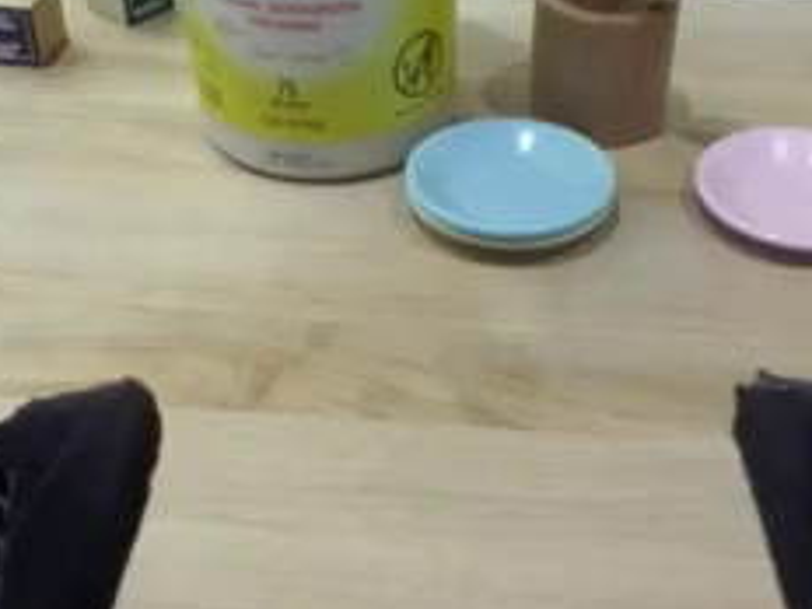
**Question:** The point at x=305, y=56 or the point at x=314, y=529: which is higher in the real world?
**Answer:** It's the point at x=305, y=56.

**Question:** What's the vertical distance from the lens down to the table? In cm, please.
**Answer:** It's 28.7 centimeters up.

